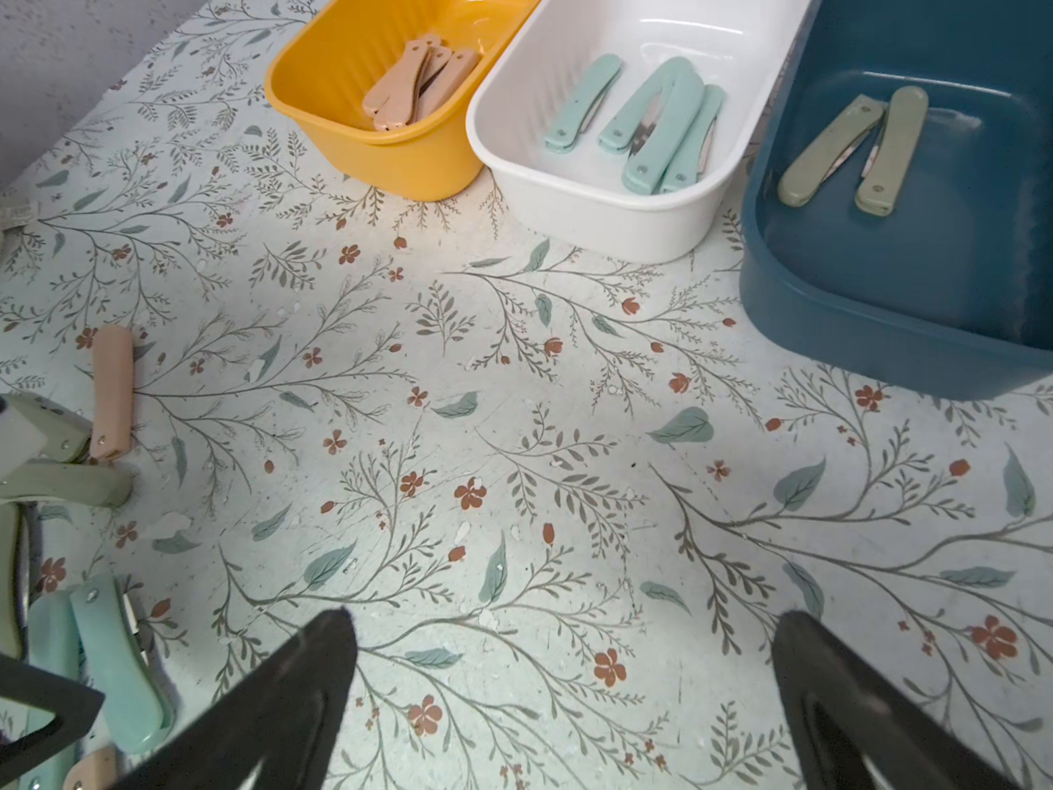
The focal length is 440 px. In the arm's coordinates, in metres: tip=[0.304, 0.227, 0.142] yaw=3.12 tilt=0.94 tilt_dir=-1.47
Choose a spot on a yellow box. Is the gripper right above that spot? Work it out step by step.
Yellow box: at (418, 162)
Going straight down, the gripper lands at: (611, 632)
Offset right in the image ~ -0.113 m
Offset up in the image ~ 0.259 m
Image right, in the arm's axes = (cos(yaw), sin(yaw)) = (cos(3.12), sin(3.12)) = (-1.000, 0.022)
Image up, in the arm's axes = (-sin(yaw), cos(yaw)) = (-0.022, -1.000)
Move = offset right * image right + offset up * image up = -0.113 * (-1.000, 0.022) + 0.259 * (-0.022, -1.000) = (0.107, -0.261) m
Goal = tip + move = (0.304, 0.227) + (0.107, -0.261) = (0.411, -0.034) m
Distance to move = sqrt(0.107**2 + (-0.261)**2) = 0.282 m
Lined up (within 0.02 m)? 0.282 >= 0.02, so no
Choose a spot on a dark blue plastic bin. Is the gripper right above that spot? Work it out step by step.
Dark blue plastic bin: at (1019, 275)
Going straight down, the gripper lands at: (611, 632)
Offset right in the image ~ 0.233 m
Offset up in the image ~ 0.165 m
Image right, in the arm's axes = (cos(yaw), sin(yaw)) = (cos(3.12), sin(3.12)) = (-1.000, 0.022)
Image up, in the arm's axes = (-sin(yaw), cos(yaw)) = (-0.022, -1.000)
Move = offset right * image right + offset up * image up = 0.233 * (-1.000, 0.022) + 0.165 * (-0.022, -1.000) = (-0.237, -0.160) m
Goal = tip + move = (0.304, 0.227) + (-0.237, -0.160) = (0.067, 0.067) m
Distance to move = sqrt((-0.237)**2 + (-0.160)**2) = 0.286 m
Lined up (within 0.02 m)? 0.286 >= 0.02, so no
